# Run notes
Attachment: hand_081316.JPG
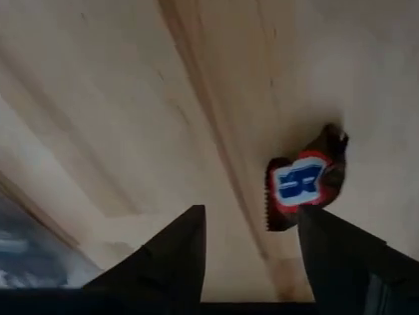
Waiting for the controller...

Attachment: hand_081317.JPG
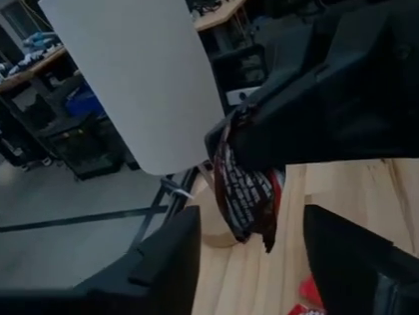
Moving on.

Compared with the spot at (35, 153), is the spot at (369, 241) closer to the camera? yes
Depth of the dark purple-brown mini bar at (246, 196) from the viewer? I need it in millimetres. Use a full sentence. The dark purple-brown mini bar at (246, 196) lies at roughly 106 millimetres from the camera.
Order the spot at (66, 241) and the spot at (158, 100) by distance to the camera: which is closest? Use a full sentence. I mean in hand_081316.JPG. Between the spot at (158, 100) and the spot at (66, 241), the nearer to the camera turns out to be the spot at (158, 100).
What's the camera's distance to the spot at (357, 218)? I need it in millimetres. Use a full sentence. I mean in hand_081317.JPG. The distance between the lens and the spot at (357, 218) is 458 millimetres.
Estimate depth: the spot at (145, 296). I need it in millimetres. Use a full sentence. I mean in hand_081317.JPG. Measured from the camera, the spot at (145, 296) is 54 millimetres away.
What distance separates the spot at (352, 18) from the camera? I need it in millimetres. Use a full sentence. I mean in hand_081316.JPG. The spot at (352, 18) lies at roughly 107 millimetres from the camera.
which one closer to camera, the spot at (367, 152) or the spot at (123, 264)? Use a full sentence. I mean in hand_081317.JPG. Of the spot at (367, 152) and the spot at (123, 264), nearest the camera position is the spot at (123, 264).
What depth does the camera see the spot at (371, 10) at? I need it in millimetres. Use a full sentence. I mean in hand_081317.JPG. The range from the camera to the spot at (371, 10) is 118 millimetres.
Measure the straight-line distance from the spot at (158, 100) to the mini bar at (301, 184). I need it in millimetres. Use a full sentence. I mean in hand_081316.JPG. The direct distance between the spot at (158, 100) and the mini bar at (301, 184) works out to 71 millimetres.
